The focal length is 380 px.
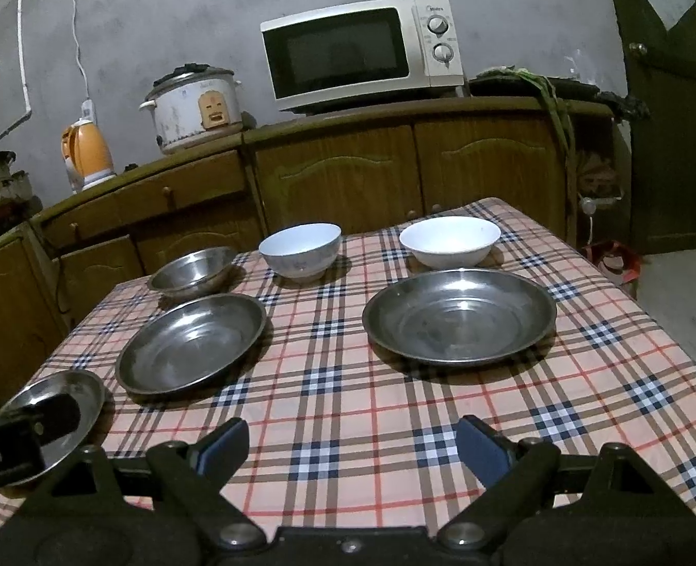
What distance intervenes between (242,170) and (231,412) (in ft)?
2.090

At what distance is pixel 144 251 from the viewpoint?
943mm

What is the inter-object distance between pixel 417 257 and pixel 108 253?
872 mm

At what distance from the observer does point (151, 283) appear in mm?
597

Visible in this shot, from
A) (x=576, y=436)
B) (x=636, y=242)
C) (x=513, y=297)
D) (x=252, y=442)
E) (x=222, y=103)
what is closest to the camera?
(x=576, y=436)

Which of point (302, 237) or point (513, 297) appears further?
point (302, 237)

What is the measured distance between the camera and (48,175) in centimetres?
130.3

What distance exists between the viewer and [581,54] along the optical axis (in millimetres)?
1011

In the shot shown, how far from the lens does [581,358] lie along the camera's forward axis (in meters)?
0.319

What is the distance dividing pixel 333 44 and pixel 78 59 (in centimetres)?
117.9

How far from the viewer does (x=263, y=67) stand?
3.829 feet

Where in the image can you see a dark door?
(675, 112)

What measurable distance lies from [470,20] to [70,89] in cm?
156.9

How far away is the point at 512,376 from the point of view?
1.052 ft

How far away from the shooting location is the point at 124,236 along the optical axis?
917 millimetres

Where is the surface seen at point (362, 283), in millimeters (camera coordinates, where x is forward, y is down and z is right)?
(551, 1, 21)

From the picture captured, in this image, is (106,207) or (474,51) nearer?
(106,207)

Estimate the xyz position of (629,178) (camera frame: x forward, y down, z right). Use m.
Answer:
(1.217, -0.464, 1.132)
